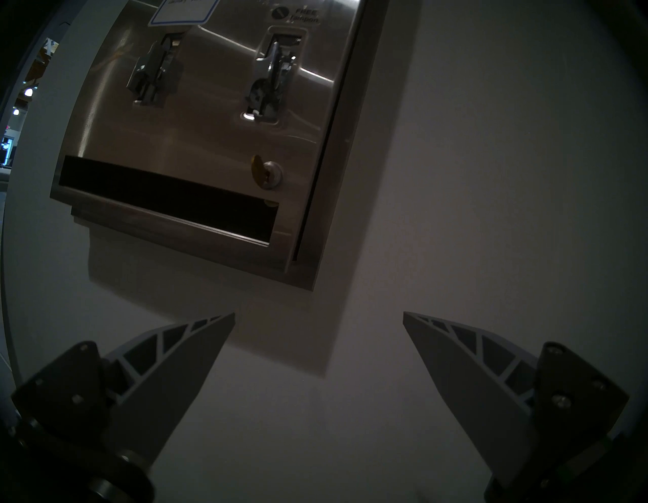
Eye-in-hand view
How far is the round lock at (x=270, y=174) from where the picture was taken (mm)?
around 199 millimeters

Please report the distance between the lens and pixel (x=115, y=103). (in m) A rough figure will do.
around 0.22 meters

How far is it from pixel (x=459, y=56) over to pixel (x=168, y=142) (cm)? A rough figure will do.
around 33 centimeters

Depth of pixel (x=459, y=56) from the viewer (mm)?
around 235 millimeters

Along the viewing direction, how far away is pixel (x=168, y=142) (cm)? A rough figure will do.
around 22 centimeters

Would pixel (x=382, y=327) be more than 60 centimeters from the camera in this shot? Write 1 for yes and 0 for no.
0

